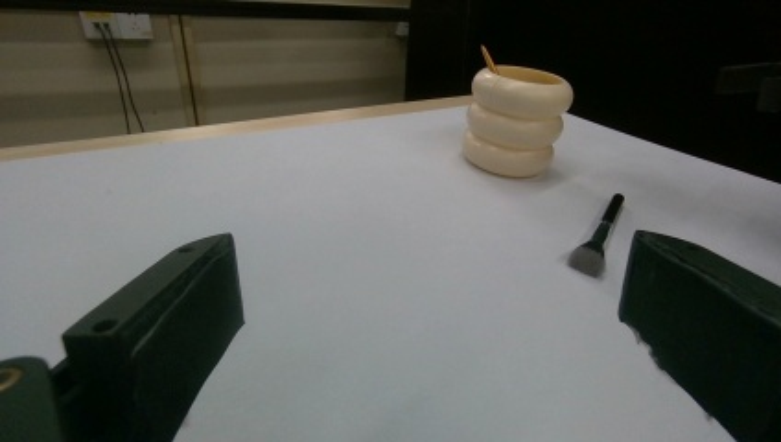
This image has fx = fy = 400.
If this photo were cropped to just its left half, would most of the cream ribbed holder near 518,105 survive the crop?
No.
To push the cream ribbed holder near 518,105 off the nearer of the photo's left and right edges, which side of it do I poke, right or left?
Left.
